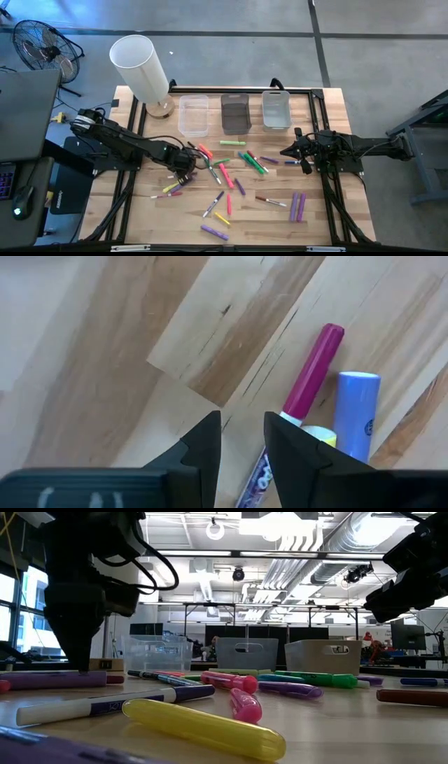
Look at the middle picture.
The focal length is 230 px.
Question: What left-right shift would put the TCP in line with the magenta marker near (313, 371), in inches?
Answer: right: 1.2 in

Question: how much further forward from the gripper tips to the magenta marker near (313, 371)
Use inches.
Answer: ~0.3 in

